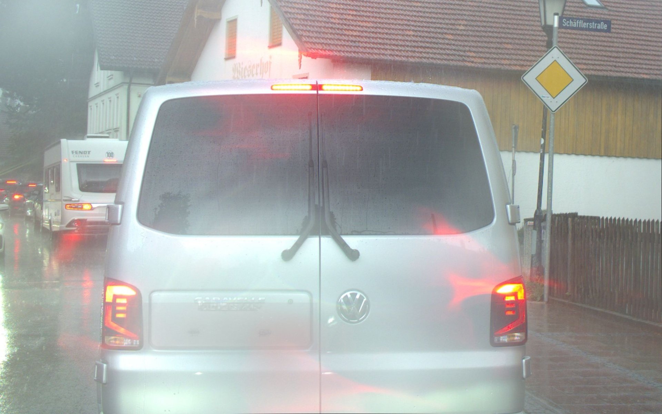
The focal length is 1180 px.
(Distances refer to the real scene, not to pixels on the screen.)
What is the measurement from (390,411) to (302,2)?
28563 millimetres

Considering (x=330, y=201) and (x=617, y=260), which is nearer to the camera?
(x=330, y=201)

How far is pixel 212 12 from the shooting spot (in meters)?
39.0

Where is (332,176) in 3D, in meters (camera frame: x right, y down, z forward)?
(0.01, -0.11, 4.71)

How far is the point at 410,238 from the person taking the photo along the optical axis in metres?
4.75

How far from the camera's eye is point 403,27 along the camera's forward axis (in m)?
32.7

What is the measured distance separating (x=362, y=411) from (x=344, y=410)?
7 cm

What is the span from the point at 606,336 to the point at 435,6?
2403 centimetres

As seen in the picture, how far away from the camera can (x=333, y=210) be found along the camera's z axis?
458cm

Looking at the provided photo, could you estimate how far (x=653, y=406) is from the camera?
306 inches

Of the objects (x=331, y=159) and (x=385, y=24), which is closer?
(x=331, y=159)

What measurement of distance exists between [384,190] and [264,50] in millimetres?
31980

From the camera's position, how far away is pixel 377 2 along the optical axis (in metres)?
33.7

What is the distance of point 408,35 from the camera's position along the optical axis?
1265 inches

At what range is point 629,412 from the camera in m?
7.49

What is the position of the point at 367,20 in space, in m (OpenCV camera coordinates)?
(1.05, -4.98, 32.45)

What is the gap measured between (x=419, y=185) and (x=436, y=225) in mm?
174

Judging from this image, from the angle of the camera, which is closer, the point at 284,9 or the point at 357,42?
the point at 357,42

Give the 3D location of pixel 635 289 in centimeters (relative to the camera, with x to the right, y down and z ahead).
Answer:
(321, 90, 1237)

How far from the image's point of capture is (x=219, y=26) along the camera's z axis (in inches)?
1571

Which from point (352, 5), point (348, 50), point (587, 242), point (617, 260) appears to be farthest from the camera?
point (352, 5)

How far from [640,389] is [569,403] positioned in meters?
0.82

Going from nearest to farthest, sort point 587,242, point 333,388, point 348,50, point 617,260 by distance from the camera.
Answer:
point 333,388 → point 617,260 → point 587,242 → point 348,50
